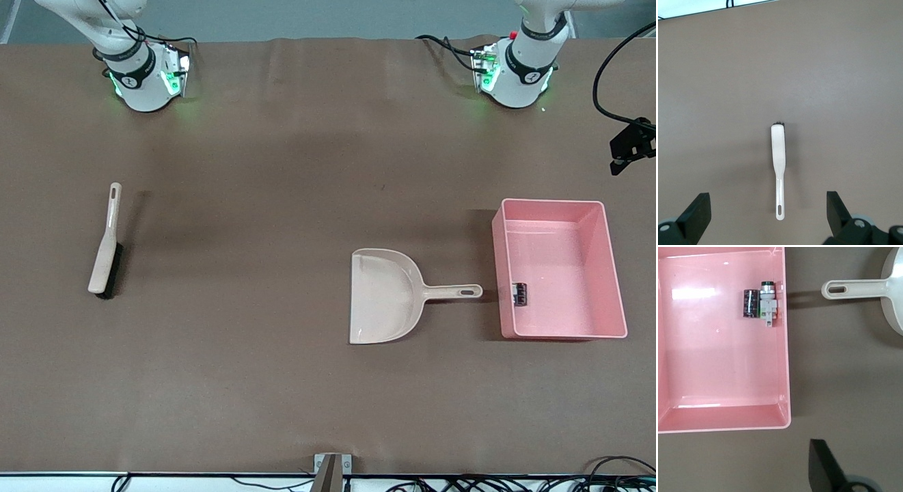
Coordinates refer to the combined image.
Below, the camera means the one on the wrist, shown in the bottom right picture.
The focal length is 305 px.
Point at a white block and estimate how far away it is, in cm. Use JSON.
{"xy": [768, 303], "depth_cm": 54.6}
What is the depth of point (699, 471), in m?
0.620
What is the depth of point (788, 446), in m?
0.612
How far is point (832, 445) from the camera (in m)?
0.610
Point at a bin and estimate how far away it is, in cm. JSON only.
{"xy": [713, 354], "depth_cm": 59.8}
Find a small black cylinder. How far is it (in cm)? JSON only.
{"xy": [751, 303], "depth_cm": 56.4}
